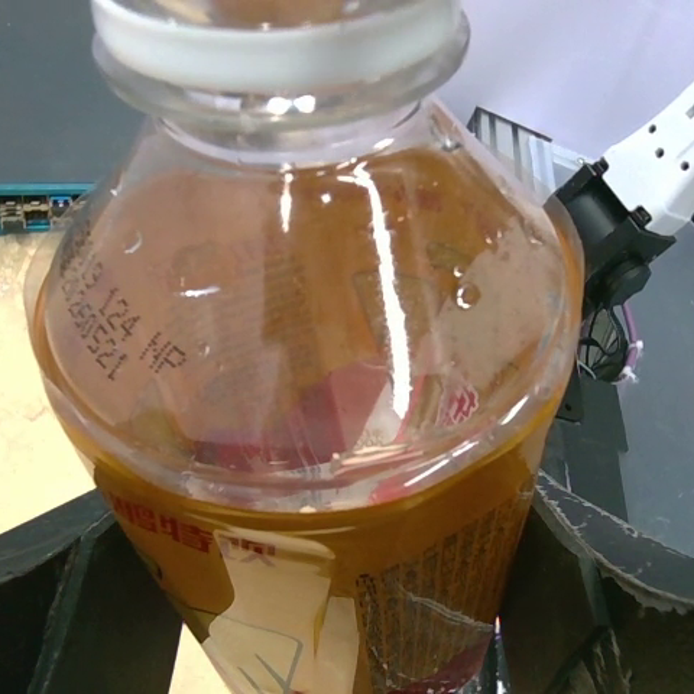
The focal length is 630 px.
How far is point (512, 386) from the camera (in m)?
0.071
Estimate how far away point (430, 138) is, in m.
0.072
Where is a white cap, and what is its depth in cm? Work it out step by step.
Pixel: (217, 58)
Opposite edges: (104, 46), (443, 46)
Size in the image = 443 − 104 = 339 px
Physical size ≈ 3.4 cm
Distance = focal length × physical size ÷ size in the image = 630 × 3.4 ÷ 339 = 6.3 cm
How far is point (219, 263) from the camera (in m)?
0.065
